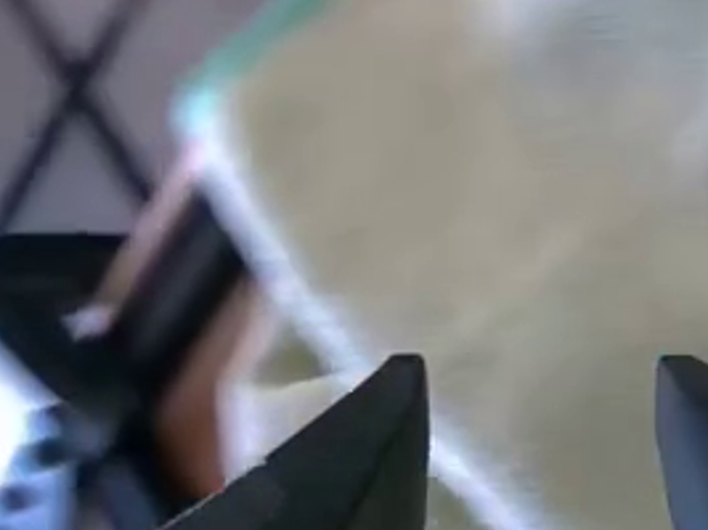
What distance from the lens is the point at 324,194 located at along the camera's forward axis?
0.602 feet

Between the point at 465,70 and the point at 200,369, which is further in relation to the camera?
the point at 200,369

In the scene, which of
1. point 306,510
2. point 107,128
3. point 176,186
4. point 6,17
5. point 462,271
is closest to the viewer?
point 306,510

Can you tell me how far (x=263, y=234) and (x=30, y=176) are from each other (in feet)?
5.861

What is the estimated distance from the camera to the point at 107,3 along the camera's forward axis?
1678 mm

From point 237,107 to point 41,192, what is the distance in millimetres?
1742

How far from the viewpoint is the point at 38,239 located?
293 mm

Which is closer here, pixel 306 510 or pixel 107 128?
pixel 306 510

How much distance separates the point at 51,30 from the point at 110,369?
169.6 centimetres

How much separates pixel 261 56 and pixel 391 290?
6.0cm

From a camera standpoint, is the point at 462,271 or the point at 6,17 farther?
the point at 6,17

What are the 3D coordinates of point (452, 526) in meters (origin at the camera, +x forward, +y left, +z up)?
(0.211, -0.025, -0.064)

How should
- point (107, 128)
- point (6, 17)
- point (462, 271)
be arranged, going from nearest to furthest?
point (462, 271) < point (107, 128) < point (6, 17)

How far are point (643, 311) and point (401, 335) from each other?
48 mm

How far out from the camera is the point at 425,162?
177mm

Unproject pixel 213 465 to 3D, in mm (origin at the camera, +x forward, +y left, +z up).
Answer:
(262, 40, -59)

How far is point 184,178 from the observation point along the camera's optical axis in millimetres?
252

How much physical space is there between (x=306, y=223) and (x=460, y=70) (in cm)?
4.5

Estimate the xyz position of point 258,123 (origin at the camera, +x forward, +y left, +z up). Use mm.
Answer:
(190, 20, 31)

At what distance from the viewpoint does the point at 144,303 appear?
263 mm

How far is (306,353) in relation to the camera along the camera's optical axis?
200 millimetres

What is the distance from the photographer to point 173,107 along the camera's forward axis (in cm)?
156.8

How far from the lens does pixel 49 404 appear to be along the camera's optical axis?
262mm
